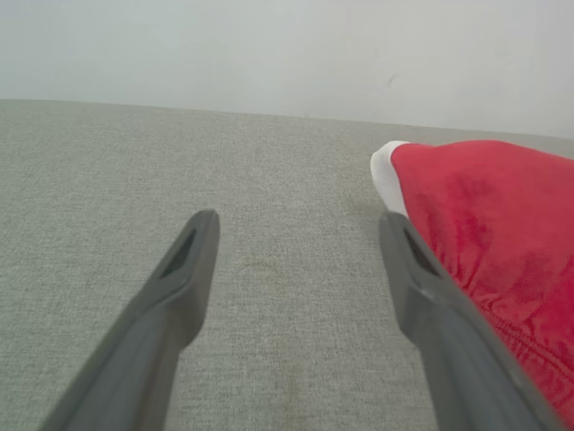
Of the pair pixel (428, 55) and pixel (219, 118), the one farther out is pixel (428, 55).
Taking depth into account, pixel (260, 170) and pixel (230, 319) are 0.138 m apart.
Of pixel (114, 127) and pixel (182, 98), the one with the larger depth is pixel (182, 98).
